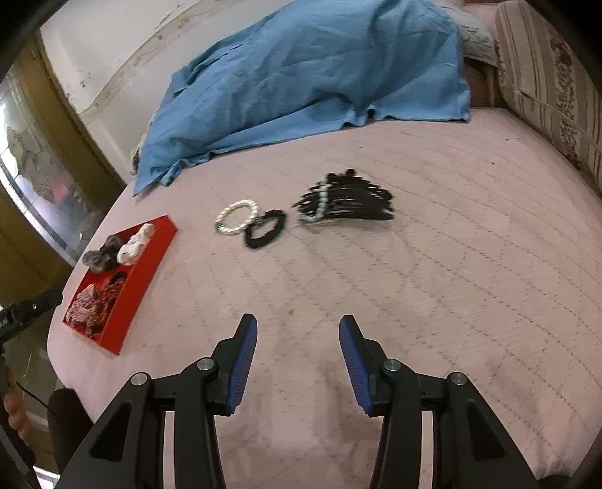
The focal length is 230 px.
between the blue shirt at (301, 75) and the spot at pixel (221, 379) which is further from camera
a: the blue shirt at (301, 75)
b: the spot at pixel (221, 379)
a: the blue shirt at (301, 75)
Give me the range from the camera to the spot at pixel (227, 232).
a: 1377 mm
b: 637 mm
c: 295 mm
c: 295 mm
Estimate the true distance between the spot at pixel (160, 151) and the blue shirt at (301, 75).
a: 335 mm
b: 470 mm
b: 470 mm
